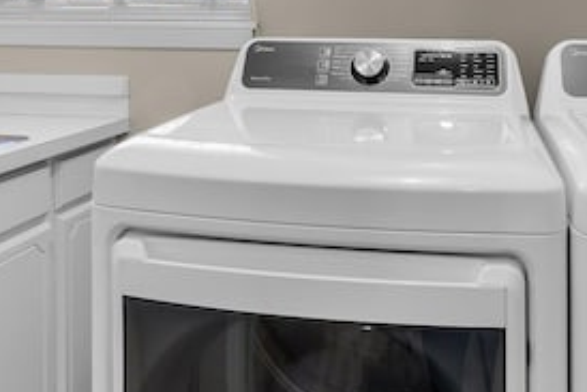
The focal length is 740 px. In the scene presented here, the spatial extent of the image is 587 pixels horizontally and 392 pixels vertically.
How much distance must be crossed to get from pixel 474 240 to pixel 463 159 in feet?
0.44

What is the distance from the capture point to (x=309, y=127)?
1305mm

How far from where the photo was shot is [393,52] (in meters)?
1.66

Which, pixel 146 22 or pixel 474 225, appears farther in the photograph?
pixel 146 22

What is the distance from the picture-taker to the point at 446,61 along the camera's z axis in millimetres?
1635

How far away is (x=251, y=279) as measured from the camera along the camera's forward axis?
39.6 inches

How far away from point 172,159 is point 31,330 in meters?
0.88

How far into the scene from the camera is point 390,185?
37.7 inches

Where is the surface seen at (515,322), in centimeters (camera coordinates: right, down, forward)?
(28, 15, 94)

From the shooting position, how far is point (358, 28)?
1.92 m

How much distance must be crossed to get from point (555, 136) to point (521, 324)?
40 cm

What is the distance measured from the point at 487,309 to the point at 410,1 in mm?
1147

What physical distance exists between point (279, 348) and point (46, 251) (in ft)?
3.01

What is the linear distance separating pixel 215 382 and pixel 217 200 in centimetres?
27

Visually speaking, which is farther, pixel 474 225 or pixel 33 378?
pixel 33 378

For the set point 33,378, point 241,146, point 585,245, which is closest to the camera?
point 585,245

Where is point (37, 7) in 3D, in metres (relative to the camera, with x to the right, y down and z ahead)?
(-0.78, -0.58, 2.23)

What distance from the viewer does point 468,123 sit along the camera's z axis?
138 centimetres

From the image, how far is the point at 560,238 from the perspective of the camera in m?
0.93

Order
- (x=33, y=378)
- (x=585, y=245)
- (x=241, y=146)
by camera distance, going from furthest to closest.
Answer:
1. (x=33, y=378)
2. (x=241, y=146)
3. (x=585, y=245)

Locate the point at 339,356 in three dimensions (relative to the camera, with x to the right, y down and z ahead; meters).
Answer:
(0.06, 0.21, 1.04)

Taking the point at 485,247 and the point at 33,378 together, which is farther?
the point at 33,378

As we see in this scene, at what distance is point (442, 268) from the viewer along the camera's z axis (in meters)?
0.96
